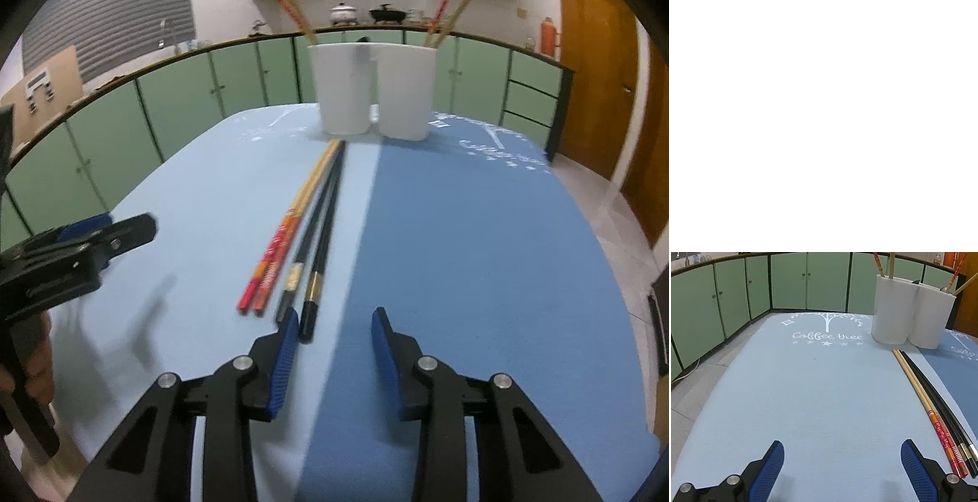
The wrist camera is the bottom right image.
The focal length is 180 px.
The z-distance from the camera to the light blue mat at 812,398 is 20.7 centimeters.
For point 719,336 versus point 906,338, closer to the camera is point 906,338.
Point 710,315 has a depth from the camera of 119.9 centimeters.
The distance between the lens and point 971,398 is 20.7 centimeters.
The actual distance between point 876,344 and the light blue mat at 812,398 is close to 17.7 centimeters.
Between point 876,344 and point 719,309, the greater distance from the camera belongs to point 719,309.
